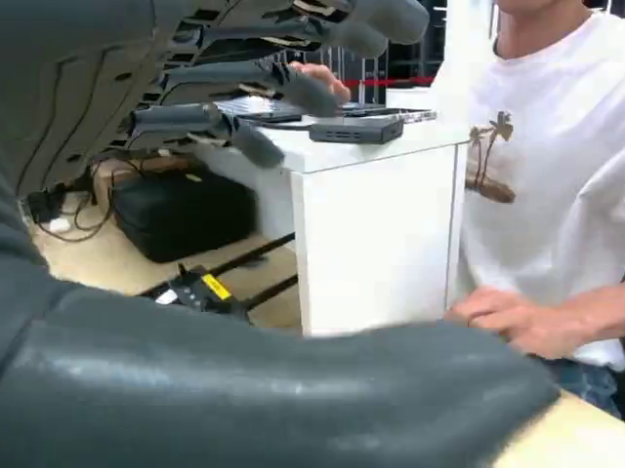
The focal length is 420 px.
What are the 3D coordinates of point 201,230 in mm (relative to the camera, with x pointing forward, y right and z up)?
(707, -183, 5)

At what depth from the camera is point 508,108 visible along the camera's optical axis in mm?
591

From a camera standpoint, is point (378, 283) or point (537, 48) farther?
point (537, 48)

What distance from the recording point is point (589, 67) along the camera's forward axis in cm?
51.6

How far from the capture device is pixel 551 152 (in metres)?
0.555

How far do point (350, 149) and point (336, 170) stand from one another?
2.0 cm

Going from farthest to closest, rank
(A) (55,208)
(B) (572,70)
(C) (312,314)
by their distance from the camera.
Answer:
(A) (55,208) > (B) (572,70) > (C) (312,314)

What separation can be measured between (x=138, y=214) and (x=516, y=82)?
0.594 meters

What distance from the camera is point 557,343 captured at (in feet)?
1.408

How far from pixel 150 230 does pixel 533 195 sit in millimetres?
575

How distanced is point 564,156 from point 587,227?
0.339 feet

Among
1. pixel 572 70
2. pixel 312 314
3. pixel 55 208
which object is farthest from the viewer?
pixel 55 208

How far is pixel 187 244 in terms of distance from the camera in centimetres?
70.2

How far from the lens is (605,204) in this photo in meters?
0.535

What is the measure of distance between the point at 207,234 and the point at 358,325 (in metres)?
0.419

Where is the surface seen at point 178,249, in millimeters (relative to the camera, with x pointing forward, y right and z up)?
(695, -218, -25)

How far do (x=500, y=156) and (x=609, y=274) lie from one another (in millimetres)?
223

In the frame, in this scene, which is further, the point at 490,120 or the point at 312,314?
the point at 490,120

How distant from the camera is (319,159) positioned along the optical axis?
30.0 centimetres

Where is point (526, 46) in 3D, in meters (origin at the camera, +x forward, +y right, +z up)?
(0.565, 0.294, 0.258)

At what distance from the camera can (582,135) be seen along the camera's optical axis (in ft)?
1.725

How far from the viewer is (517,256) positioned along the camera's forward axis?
0.635 m
